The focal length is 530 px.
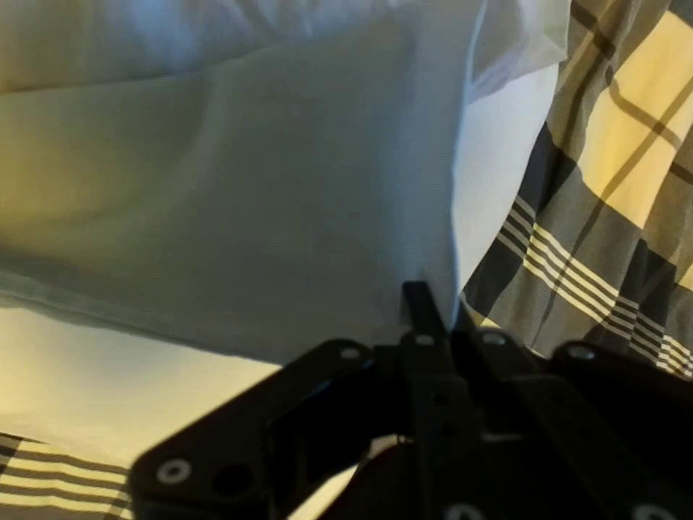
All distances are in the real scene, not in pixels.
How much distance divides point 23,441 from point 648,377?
0.311 metres

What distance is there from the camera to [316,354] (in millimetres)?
119

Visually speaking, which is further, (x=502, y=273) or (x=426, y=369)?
(x=502, y=273)

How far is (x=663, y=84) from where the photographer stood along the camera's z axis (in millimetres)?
492

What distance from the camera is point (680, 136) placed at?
1.718 feet

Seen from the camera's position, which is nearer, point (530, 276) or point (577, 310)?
point (530, 276)

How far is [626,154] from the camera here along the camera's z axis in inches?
19.84

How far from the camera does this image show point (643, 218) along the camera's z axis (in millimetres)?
545

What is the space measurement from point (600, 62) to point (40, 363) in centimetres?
45.5

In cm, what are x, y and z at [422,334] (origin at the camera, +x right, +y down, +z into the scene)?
(1.9, 1.8, 13.1)

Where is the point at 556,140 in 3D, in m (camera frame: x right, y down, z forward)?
(0.177, -0.101, 0.454)

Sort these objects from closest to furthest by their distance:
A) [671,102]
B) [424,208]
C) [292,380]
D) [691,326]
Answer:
[292,380]
[424,208]
[671,102]
[691,326]

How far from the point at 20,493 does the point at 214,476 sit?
28.6 cm

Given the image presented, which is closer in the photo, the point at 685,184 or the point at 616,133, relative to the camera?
the point at 616,133

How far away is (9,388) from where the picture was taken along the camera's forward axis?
235 mm

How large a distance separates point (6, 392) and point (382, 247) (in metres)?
0.187

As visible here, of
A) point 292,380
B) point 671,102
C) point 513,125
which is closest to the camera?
point 292,380

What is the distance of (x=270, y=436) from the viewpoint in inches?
3.72

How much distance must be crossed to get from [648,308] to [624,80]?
0.256 m

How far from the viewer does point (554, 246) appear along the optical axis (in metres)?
0.495

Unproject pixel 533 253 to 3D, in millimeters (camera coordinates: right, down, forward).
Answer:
(168, -5, 484)

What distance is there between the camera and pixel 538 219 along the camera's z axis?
1.554 feet

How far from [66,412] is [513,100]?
0.950 feet
